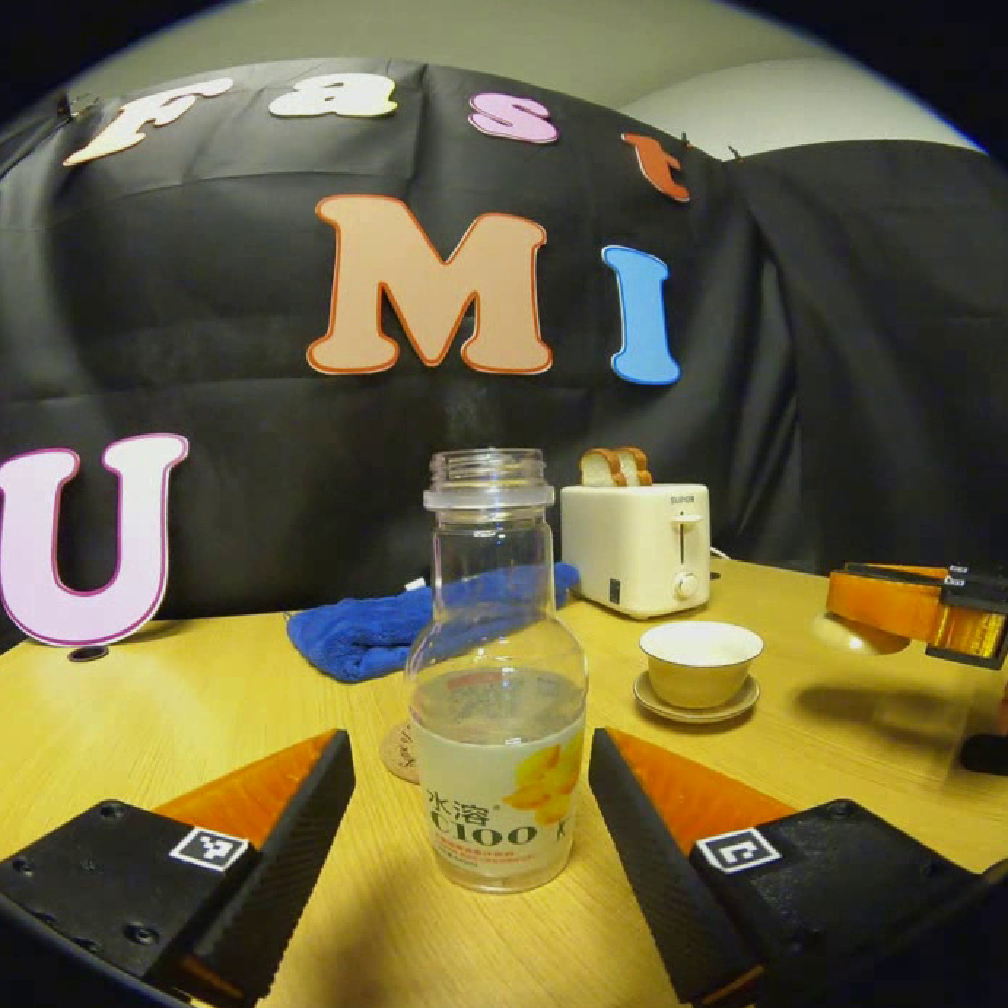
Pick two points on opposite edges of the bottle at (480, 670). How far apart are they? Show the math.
Real size ≈ 5.1 cm
Endpoints: (406, 670), (587, 670)
Size in the image = 587 - 406 = 181 px
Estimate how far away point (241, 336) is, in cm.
49.3
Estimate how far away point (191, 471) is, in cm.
51.1
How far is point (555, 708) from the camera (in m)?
0.12
